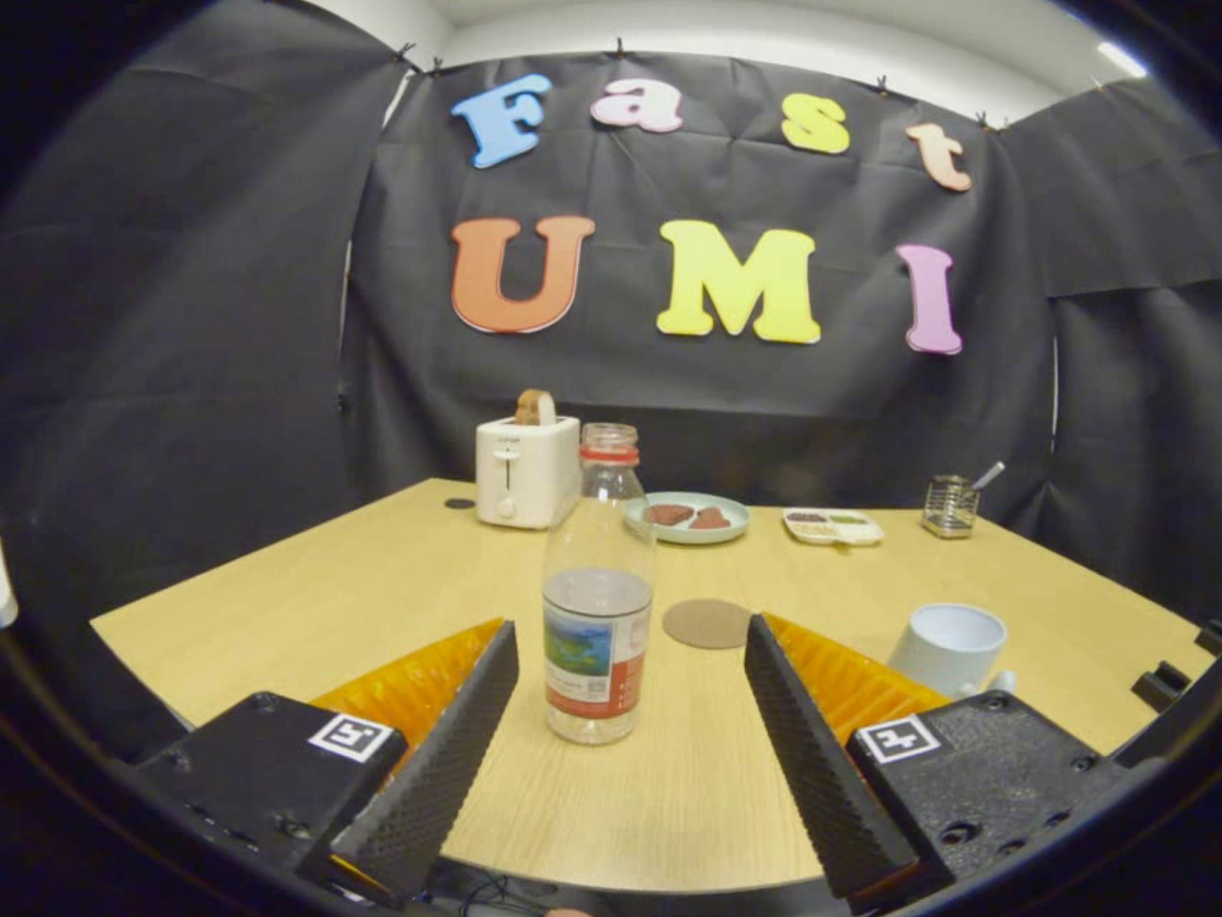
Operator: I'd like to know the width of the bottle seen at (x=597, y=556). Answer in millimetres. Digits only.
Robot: 53
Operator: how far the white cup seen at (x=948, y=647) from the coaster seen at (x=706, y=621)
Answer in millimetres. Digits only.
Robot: 260
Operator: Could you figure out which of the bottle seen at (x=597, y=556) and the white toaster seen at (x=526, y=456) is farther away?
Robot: white toaster
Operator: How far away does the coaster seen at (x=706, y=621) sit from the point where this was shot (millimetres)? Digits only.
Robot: 425
